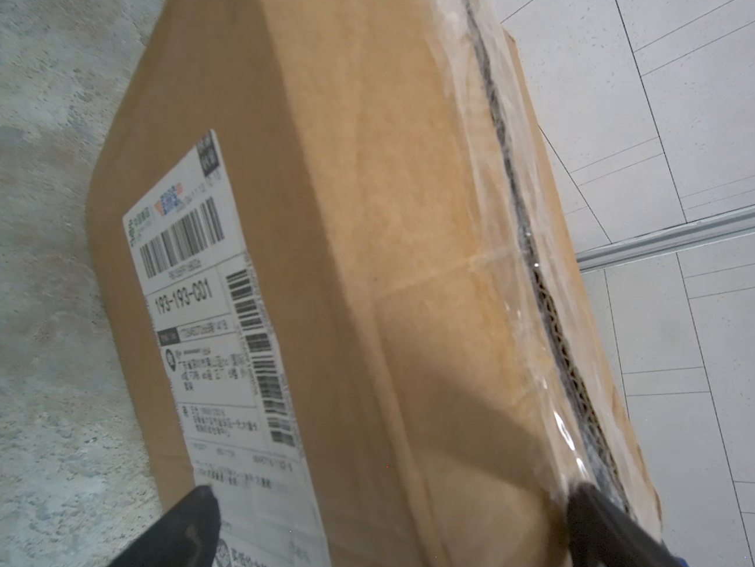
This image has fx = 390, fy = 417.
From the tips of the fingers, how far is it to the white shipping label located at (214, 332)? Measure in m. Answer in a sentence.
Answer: The gap is 0.06 meters.
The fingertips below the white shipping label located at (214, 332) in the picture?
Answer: Yes.
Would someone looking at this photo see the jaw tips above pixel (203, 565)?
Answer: Yes.
